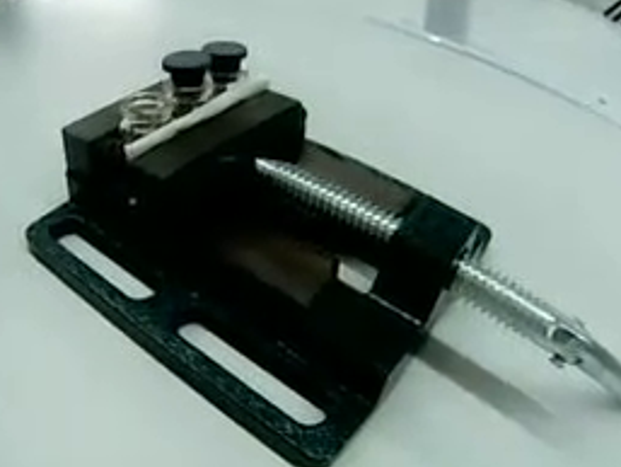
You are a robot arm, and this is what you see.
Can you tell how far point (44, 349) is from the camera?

15.4 centimetres.

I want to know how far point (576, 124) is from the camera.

35.5 centimetres.

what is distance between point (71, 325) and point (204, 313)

4.8 centimetres.

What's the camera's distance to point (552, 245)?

23.3 centimetres.

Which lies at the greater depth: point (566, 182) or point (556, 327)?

Point (566, 182).

